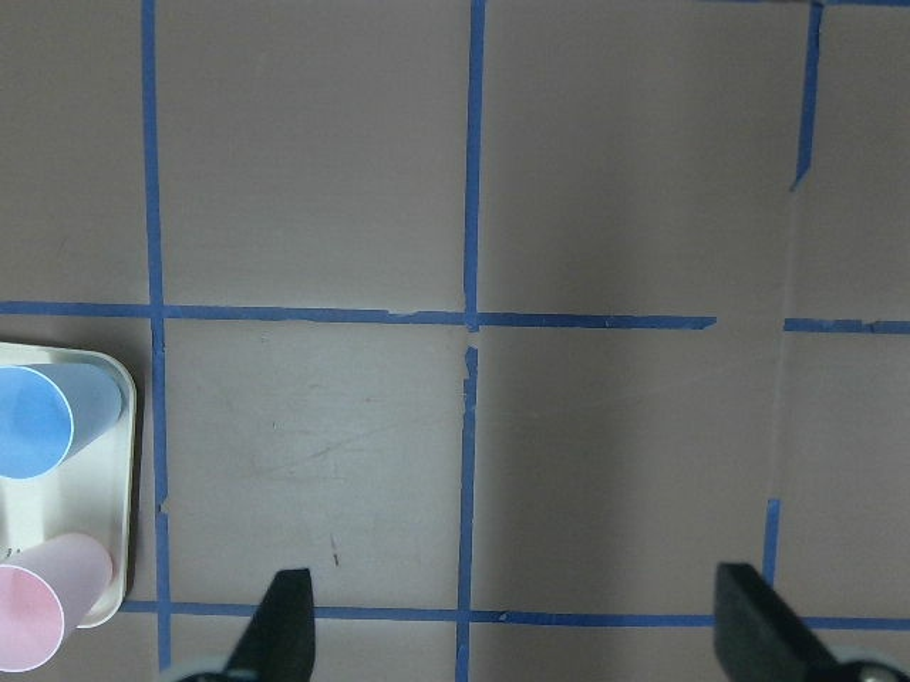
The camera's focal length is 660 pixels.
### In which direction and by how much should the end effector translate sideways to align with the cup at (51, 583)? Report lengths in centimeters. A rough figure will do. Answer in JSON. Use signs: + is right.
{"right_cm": -29}

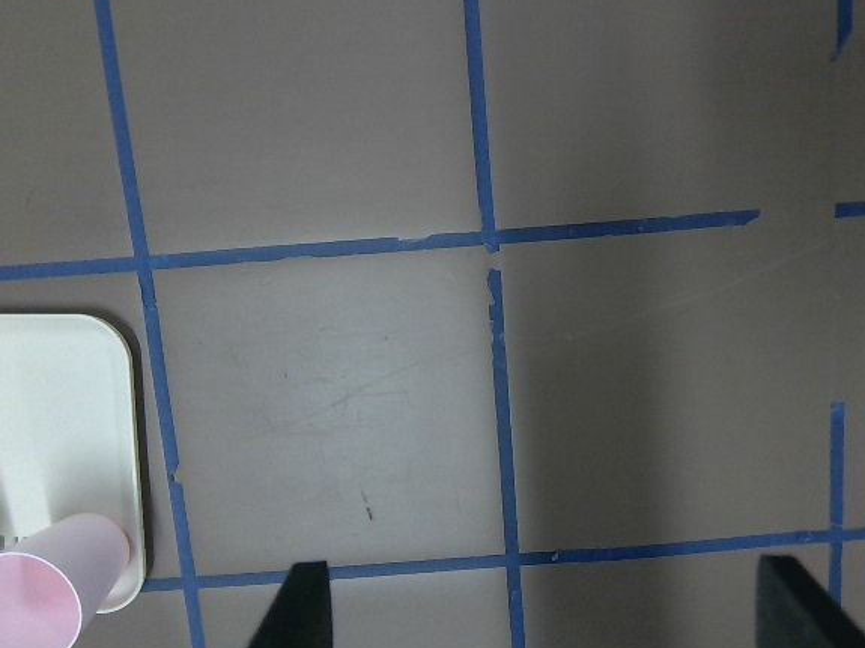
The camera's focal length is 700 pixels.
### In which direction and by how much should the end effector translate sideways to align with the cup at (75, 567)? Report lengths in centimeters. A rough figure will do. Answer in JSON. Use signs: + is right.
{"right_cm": -27}

